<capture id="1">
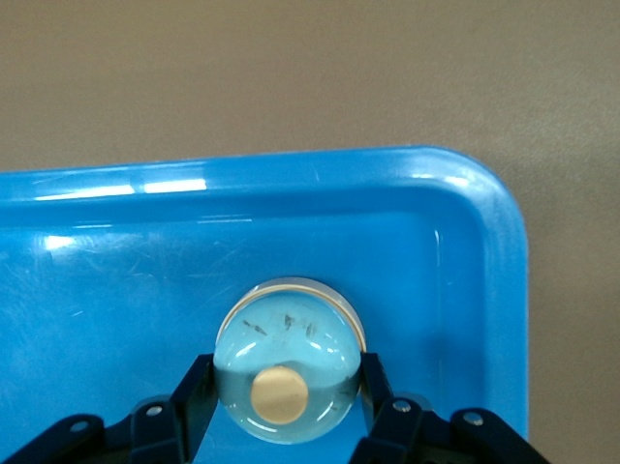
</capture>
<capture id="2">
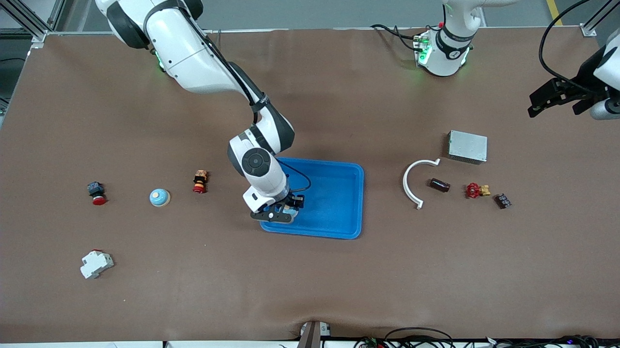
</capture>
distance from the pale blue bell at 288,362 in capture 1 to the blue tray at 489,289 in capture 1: 7.4cm.
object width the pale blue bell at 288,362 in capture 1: 5.4cm.
